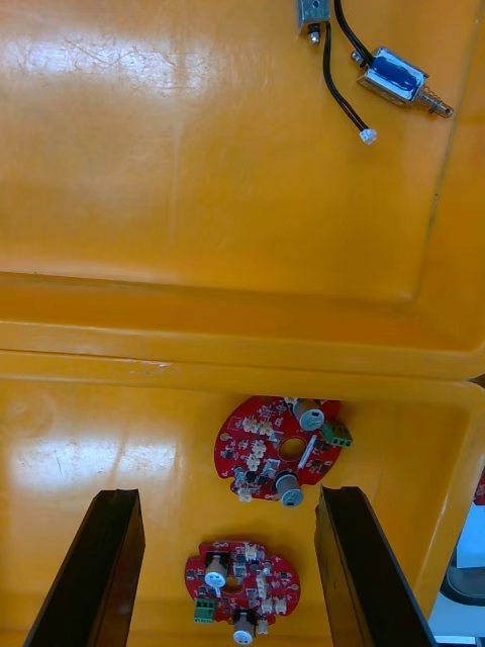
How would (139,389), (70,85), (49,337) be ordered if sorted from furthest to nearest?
(139,389), (70,85), (49,337)

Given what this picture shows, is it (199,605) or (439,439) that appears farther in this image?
(199,605)

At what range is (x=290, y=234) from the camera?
23.4 centimetres

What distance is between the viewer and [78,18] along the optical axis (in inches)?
7.76

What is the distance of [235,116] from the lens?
0.21 m

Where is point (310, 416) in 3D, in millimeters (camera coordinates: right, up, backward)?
(48, -63, -243)

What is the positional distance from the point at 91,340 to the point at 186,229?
0.285 feet

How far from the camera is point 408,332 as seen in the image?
0.682 feet

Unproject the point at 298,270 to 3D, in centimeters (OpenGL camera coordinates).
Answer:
(4.0, 2.6, -24.1)

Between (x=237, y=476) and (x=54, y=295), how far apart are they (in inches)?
6.53

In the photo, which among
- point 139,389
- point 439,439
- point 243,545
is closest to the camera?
point 439,439

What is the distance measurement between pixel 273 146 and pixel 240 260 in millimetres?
66

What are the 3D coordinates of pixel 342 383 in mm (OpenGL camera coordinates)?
(53, -34, -193)

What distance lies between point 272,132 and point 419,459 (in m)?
0.21

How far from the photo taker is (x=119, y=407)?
0.27 metres

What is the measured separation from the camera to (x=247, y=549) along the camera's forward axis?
0.29 m

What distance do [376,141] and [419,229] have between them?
0.06 meters

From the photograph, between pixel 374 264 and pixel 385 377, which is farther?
pixel 374 264

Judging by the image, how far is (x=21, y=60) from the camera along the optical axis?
0.662 ft

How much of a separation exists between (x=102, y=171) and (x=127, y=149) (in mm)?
19

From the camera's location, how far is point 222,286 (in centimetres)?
24.2

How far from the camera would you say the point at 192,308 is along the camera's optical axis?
21.1cm
